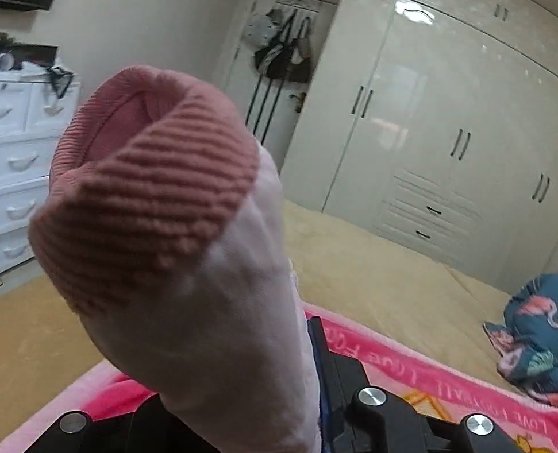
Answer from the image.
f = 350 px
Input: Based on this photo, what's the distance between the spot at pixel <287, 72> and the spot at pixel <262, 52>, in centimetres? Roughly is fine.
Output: 30 cm.
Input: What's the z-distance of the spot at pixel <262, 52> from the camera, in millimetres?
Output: 2963 mm.
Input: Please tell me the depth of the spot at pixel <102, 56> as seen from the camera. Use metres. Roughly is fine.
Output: 1.66 m.
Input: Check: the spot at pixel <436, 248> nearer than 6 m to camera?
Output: Yes.
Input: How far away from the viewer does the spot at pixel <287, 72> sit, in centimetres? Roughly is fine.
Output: 298 cm.
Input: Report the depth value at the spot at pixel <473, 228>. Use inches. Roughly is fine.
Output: 98 in.
